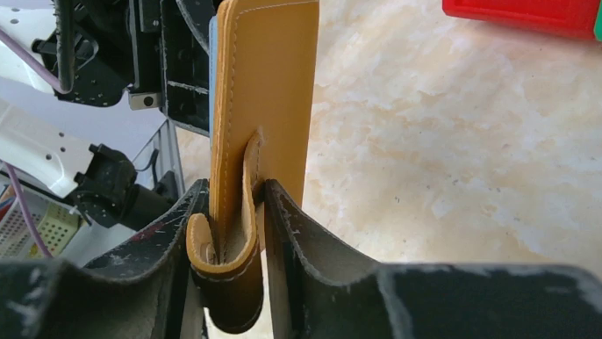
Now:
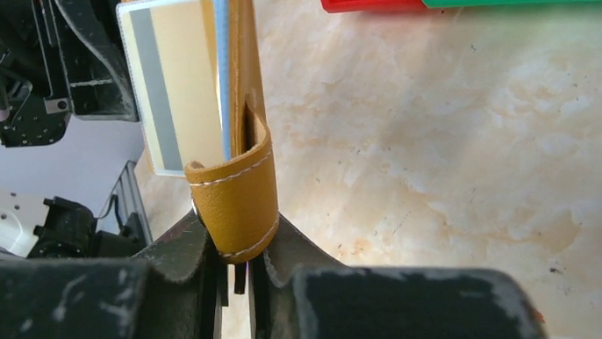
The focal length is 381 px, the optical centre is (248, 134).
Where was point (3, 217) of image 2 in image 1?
[48, 157]
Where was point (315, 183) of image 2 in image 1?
[393, 201]
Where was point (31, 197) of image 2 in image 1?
[77, 140]
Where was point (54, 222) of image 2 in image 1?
[96, 172]
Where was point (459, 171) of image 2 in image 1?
[596, 243]
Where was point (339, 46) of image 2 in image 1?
[447, 55]
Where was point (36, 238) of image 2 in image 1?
[75, 185]
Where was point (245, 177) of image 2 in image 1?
moved
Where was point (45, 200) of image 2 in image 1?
[90, 146]
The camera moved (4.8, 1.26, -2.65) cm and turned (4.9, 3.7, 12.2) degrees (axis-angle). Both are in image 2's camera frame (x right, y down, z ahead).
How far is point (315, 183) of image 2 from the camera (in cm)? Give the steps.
In image 1: (393, 201)
Lens distortion: small
Corrected for the turn = (393, 201) rotated by (-4.9, -3.7, -12.2) degrees = (382, 203)
Disparity in x = 382 - 315 = 67 px
Pixels from centre = 382 - 248 = 134 px
Depth = (focal length * move right - pixels from centre * move ahead) / disparity = (381 * 4.8 - 134 * (-2.65)) / 67 = (1828.8 - (-355.1)) / 67 = 2183.9 / 67 = 32.6 cm
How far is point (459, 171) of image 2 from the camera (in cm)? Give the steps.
In image 1: (596, 243)
Lens distortion: small
Corrected for the turn = (596, 243) rotated by (-4.9, -3.7, -12.2) degrees = (577, 200)
Disparity in x = 577 - 459 = 118 px
Pixels from centre = 577 - 248 = 329 px
Depth = (focal length * move right - pixels from centre * move ahead) / disparity = (381 * 4.8 - 329 * (-2.65)) / 118 = (1828.8 - (-871.85)) / 118 = 2700.65 / 118 = 22.9 cm
